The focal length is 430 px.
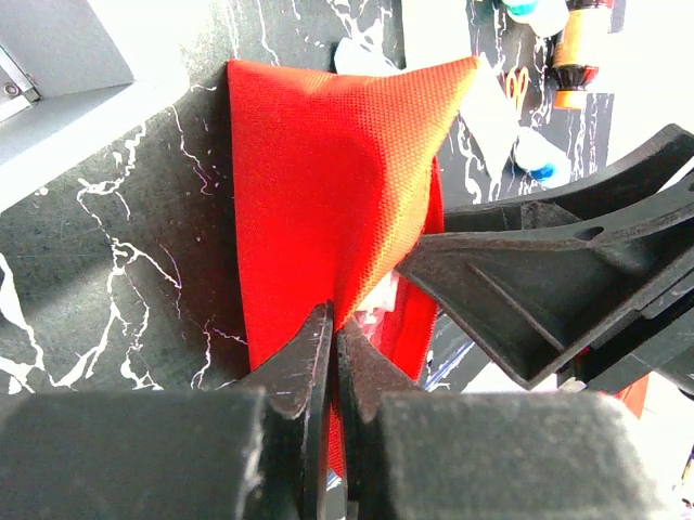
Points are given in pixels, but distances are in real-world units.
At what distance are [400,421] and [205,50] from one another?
211 mm

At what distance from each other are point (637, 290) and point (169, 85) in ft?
0.493

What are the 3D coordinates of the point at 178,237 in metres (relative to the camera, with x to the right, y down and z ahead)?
(-0.080, -0.013, 0.211)

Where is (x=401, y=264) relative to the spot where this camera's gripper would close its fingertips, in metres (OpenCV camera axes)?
(0.029, -0.018, 0.034)

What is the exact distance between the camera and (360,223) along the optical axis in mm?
126

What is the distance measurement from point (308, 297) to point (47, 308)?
0.115m

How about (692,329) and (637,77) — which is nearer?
(692,329)

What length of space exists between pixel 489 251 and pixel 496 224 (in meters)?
0.036

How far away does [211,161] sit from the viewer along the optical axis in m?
0.213

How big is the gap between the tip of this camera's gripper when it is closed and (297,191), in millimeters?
46

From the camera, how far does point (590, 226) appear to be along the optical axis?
14.6 cm

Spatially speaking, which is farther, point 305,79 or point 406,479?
point 305,79

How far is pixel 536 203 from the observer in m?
0.186

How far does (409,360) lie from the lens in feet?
0.615

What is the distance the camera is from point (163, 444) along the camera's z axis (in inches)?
1.22

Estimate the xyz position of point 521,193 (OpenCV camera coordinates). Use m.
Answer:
(0.199, -0.076, 0.463)

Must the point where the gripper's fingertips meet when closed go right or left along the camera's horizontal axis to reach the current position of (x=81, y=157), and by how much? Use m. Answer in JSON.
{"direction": "left", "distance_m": 0.042}

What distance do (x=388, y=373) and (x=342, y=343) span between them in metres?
0.021

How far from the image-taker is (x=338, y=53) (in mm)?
247

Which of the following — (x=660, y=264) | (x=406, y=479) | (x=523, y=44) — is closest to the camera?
(x=406, y=479)

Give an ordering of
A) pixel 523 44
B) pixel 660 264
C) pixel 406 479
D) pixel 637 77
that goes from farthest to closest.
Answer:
pixel 637 77
pixel 523 44
pixel 660 264
pixel 406 479

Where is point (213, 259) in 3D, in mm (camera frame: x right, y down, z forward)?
(-67, -2, 226)

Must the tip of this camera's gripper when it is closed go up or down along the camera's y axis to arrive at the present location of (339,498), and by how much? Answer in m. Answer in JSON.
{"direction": "down", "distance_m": 0.179}

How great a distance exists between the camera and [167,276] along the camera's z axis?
0.211 m

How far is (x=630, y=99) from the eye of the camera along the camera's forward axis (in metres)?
0.620

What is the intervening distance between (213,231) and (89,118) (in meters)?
0.153

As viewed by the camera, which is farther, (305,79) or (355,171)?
(305,79)
